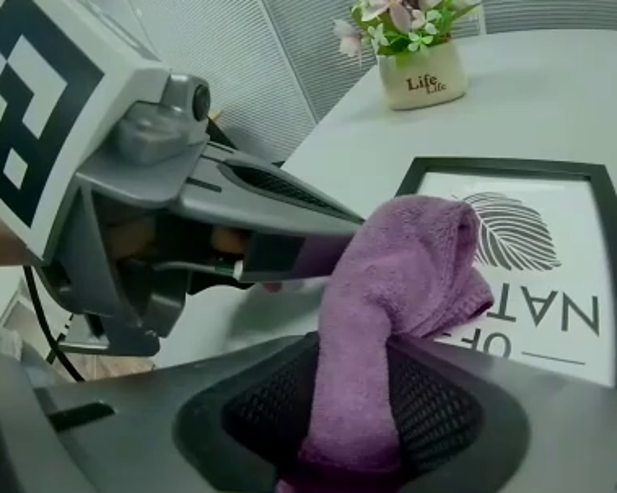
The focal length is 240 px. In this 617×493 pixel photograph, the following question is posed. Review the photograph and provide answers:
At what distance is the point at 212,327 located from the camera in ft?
0.61

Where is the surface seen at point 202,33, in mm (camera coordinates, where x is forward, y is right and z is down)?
(1324, -801, -1436)

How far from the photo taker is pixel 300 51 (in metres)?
1.22

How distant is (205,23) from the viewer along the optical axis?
49.50 inches

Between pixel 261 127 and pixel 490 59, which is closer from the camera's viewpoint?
pixel 490 59

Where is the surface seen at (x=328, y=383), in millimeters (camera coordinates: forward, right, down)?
(92, 6, 54)

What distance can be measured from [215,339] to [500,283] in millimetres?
188

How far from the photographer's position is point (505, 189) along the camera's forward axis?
13.3 cm

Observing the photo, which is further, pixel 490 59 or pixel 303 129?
pixel 303 129

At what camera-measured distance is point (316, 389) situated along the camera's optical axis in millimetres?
95

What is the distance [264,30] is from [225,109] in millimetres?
739

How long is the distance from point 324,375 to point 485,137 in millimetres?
244

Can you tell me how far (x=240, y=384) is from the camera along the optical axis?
6.5cm

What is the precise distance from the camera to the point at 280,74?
54.45 inches

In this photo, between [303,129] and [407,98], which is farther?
[303,129]

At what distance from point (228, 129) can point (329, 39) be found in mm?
1143

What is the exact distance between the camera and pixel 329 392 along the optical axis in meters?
0.09

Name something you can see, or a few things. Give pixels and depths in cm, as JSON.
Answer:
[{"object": "purple cloth", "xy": [391, 301], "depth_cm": 10.0}]
